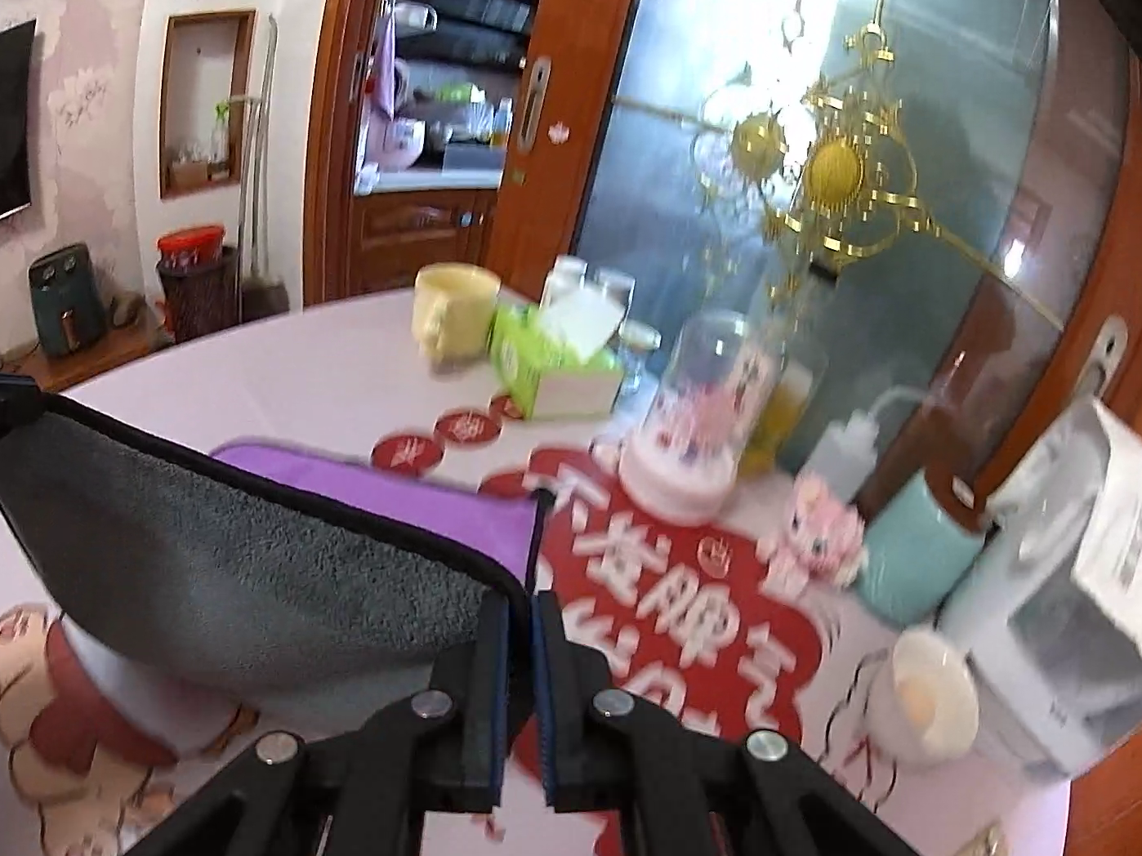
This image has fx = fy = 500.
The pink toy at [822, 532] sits 364mm from the camera.
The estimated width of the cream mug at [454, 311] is 86mm.
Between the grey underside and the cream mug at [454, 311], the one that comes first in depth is the grey underside.
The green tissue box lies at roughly 463mm from the camera.
